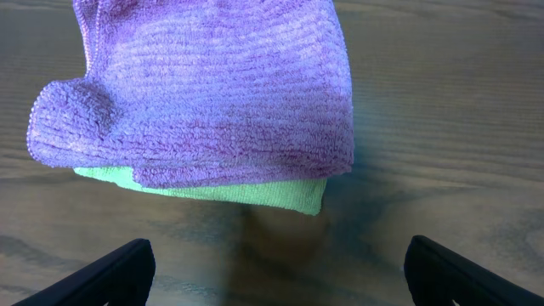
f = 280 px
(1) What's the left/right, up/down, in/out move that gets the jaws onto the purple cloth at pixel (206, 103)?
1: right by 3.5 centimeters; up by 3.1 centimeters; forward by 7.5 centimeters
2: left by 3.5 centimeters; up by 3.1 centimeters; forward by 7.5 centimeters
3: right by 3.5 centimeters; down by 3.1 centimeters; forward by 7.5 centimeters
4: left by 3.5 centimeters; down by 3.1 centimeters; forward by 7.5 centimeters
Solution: 2: left by 3.5 centimeters; up by 3.1 centimeters; forward by 7.5 centimeters
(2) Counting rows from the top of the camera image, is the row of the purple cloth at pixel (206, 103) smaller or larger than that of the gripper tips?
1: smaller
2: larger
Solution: 1: smaller
